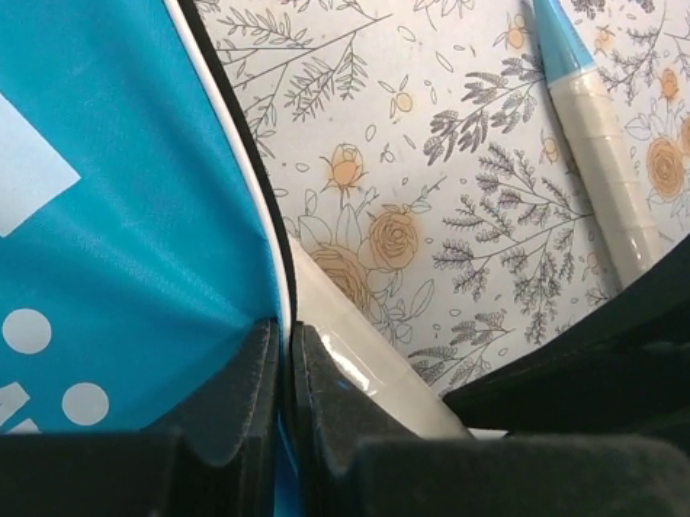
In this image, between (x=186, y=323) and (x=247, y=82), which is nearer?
(x=186, y=323)

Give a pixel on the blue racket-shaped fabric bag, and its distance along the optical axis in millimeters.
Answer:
[28, 205], 142 millimeters

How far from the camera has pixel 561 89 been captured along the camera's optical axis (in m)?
0.312

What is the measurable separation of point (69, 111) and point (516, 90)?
237mm

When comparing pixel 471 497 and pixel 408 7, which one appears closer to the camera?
pixel 471 497

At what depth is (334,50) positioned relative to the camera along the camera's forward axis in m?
0.250

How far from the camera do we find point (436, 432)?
17.5 cm

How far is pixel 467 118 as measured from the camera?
11.39 inches

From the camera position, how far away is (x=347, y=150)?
250mm

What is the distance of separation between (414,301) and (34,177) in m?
0.170

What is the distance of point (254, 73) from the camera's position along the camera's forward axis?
0.229 metres

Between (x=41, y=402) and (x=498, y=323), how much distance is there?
0.216 metres

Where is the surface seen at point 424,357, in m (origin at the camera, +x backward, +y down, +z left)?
(-0.264, 0.046, -0.036)

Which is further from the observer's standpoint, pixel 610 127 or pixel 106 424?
pixel 610 127

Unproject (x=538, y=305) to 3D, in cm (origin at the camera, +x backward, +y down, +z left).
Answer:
(-30.7, 2.5, -10.0)

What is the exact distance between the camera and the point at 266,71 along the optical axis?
232mm

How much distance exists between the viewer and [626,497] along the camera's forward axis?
33 mm

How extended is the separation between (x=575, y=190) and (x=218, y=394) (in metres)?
0.286
